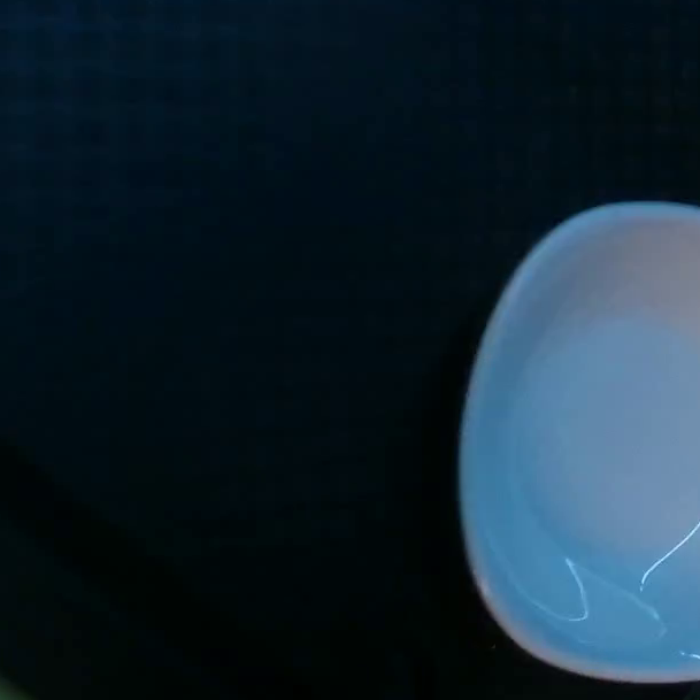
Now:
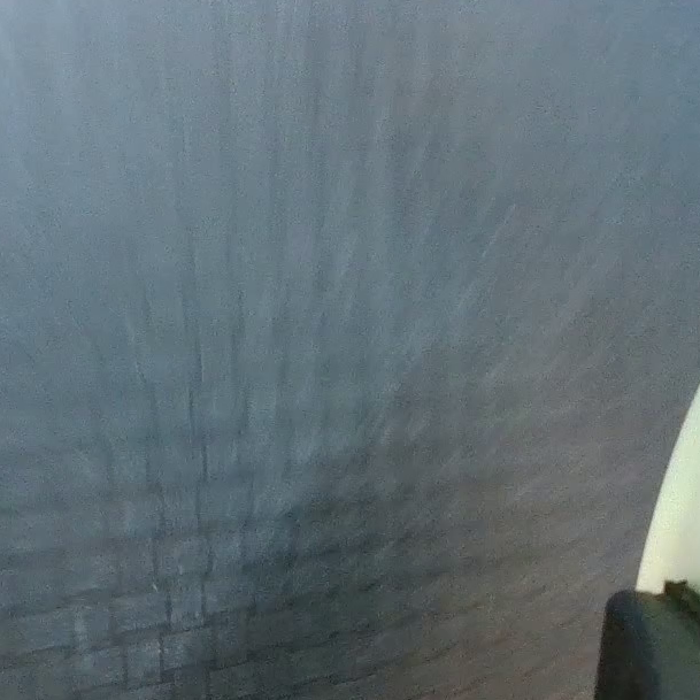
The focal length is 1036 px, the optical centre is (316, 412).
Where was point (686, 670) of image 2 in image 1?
on the gripper
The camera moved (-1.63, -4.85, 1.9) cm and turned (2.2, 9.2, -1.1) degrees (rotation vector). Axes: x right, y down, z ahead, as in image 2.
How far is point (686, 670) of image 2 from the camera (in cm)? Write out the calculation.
Match in image 1: it moves with the camera, so can't triangulate
Estimated depth ≈ 9.8 cm
